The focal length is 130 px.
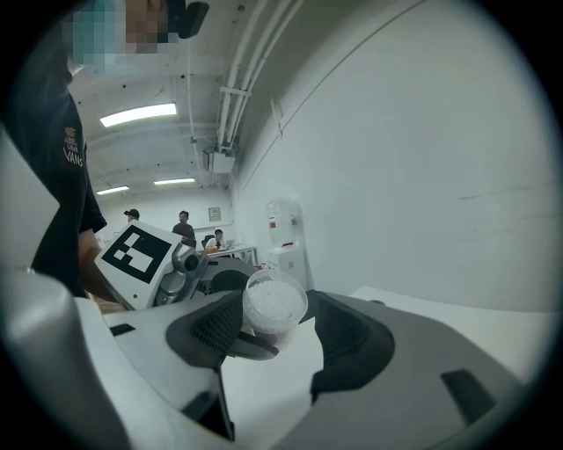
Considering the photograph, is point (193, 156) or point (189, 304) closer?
point (189, 304)

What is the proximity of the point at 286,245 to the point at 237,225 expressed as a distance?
3.297 m

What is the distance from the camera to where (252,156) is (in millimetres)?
2181

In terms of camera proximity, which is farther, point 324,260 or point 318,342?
point 324,260

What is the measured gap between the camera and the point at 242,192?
306.1cm

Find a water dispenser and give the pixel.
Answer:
[283,237]

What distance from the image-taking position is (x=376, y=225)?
617 millimetres

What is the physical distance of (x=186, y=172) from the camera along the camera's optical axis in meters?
3.446

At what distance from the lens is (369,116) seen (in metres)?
0.516

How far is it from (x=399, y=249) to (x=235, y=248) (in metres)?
2.586

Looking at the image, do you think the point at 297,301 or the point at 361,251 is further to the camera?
the point at 361,251

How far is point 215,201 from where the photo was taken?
4659 millimetres

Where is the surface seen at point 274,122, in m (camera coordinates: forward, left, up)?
(1.385, 0.055, 1.282)

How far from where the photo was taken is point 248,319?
0.352 ft

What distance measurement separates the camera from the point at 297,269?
1.167 metres

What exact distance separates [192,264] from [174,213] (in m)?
5.282

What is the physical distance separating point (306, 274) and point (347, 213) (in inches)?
28.12

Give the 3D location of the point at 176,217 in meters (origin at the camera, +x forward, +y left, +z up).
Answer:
(4.002, 3.624, 0.337)
